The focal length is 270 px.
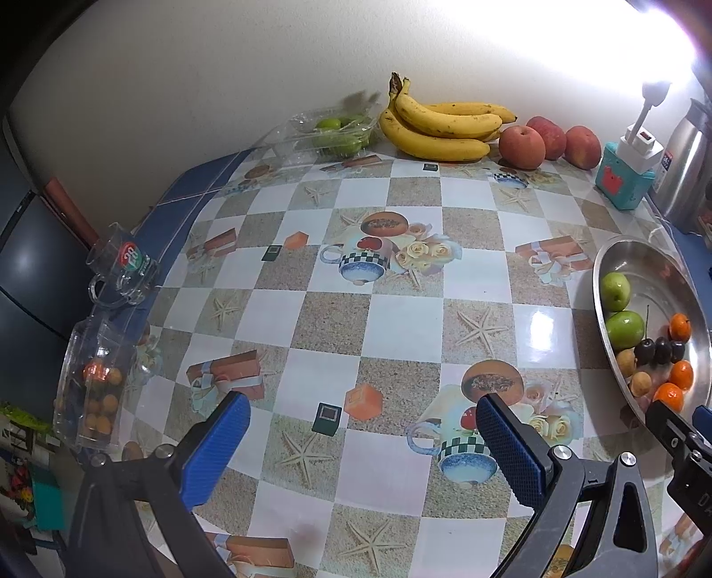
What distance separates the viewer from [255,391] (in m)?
0.23

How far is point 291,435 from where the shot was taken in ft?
0.67

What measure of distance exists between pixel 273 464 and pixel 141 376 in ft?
0.73

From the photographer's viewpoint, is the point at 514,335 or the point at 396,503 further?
the point at 514,335

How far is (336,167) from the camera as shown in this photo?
0.38 m

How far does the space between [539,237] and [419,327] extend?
18.1 cm

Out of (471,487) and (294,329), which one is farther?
(294,329)

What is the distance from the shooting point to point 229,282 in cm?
30.2

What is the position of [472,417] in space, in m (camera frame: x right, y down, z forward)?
(0.085, 0.079, 0.186)

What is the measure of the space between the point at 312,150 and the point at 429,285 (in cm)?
33.4

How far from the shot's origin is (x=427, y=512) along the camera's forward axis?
0.16 meters

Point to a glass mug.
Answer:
(120, 271)

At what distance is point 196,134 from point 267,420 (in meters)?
0.67

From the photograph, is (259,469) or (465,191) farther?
(465,191)

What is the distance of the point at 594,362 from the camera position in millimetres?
181

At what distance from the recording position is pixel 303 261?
29.3 cm

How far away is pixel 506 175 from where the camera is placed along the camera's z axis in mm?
310

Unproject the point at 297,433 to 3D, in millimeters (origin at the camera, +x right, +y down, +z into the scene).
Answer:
(-52, 98, 205)
